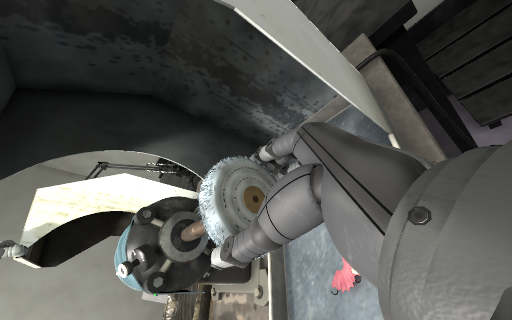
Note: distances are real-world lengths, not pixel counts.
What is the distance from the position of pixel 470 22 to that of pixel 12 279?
11.171 feet

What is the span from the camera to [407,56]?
370mm

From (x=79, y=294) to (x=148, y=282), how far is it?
8.036 ft

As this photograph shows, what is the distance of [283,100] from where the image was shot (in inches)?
10.79

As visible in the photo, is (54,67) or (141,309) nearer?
(54,67)

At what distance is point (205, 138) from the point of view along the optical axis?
293 millimetres

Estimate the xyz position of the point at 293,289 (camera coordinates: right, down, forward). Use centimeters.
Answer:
(4.9, 16.8, 25.1)

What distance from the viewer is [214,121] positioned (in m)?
0.31

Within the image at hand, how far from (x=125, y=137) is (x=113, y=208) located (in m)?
0.23

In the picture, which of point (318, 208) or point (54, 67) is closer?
point (318, 208)

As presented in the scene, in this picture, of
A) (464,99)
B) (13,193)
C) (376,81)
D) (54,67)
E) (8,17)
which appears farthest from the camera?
(13,193)

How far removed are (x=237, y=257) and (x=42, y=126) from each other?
0.728 feet

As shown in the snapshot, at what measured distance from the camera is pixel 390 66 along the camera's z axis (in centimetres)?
38.7

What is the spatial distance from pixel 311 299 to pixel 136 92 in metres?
0.34

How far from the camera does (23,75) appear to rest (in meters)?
0.18

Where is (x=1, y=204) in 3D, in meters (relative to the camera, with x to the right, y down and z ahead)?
(-2.297, 0.402, 1.743)

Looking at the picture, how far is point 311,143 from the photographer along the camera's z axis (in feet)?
0.30

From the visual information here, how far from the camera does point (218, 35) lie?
20.4 centimetres

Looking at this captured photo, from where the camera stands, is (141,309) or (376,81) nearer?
(376,81)

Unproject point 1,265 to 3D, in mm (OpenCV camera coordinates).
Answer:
(-2108, 874, 1599)

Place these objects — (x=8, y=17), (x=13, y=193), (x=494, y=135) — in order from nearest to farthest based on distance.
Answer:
1. (x=8, y=17)
2. (x=494, y=135)
3. (x=13, y=193)

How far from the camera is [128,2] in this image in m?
0.16

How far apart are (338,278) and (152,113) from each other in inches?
11.78
